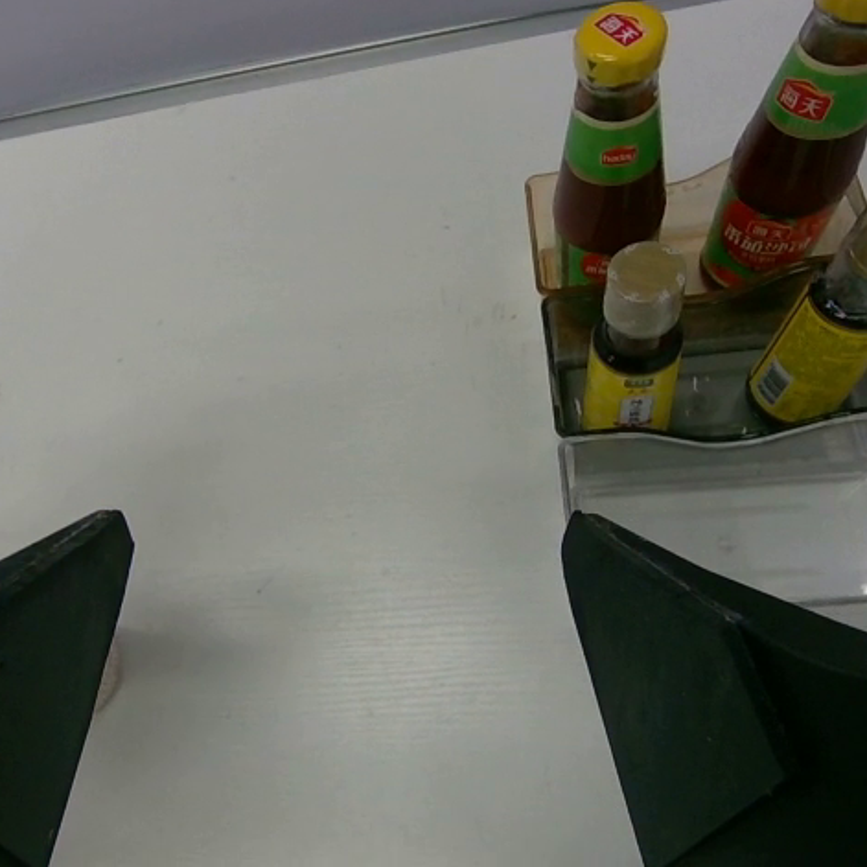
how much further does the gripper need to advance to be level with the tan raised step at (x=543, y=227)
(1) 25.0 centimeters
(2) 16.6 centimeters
1
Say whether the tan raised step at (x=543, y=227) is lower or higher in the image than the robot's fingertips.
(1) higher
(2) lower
1
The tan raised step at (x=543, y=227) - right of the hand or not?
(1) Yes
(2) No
1
